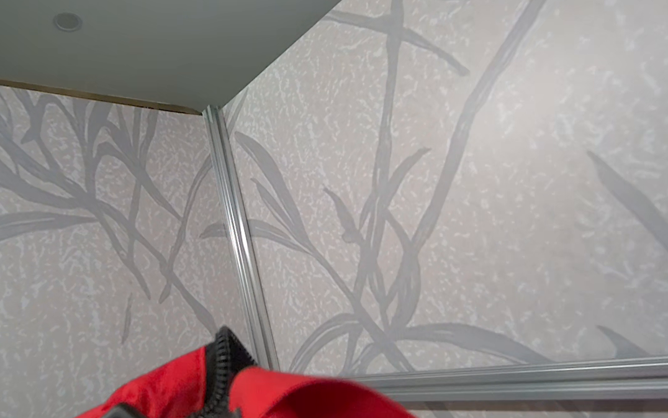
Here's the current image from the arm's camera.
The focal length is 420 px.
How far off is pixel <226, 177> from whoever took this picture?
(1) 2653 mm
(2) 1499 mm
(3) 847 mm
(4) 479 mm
3
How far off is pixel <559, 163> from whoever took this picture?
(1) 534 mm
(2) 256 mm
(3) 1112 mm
1
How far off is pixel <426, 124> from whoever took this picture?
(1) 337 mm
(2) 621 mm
2
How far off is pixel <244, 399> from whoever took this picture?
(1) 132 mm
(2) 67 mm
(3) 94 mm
3
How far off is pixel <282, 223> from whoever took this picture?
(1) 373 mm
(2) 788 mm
2
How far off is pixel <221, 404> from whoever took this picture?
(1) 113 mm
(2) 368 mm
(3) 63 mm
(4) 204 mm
1
